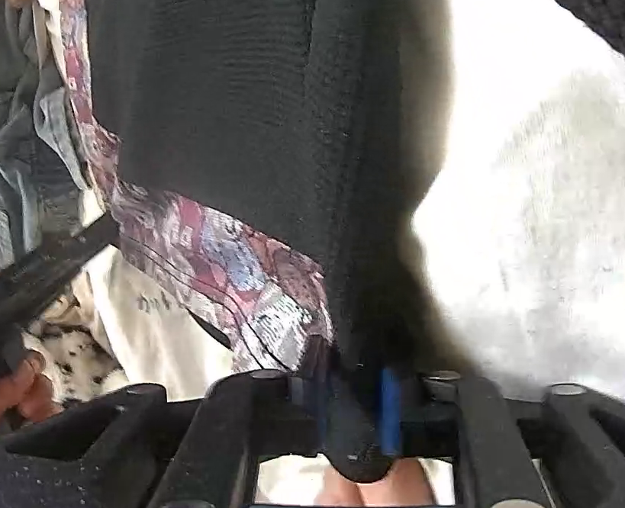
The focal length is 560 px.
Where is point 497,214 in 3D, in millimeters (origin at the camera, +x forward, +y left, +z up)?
(98, -33, 7)

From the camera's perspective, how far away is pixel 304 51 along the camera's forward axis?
12.5 centimetres

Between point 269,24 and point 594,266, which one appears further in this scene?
point 269,24

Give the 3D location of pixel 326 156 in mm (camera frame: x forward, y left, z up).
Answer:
(116, -3, 20)

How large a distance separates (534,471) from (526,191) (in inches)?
1.88

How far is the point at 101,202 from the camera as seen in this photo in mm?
424

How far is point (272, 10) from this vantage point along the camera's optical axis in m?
0.131

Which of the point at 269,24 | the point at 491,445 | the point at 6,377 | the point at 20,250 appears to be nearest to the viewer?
the point at 491,445

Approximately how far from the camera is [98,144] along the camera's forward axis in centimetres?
35.6

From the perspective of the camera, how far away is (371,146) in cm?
11.2

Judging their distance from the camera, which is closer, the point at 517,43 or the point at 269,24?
the point at 517,43

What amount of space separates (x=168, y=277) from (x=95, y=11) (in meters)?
0.159

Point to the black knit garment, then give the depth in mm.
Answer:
(211, 4), 155 mm

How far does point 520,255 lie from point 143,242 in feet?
0.877

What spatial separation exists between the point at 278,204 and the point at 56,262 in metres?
0.268

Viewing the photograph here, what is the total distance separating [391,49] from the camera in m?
0.103

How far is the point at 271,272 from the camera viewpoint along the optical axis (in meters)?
0.187

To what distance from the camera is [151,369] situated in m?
0.432
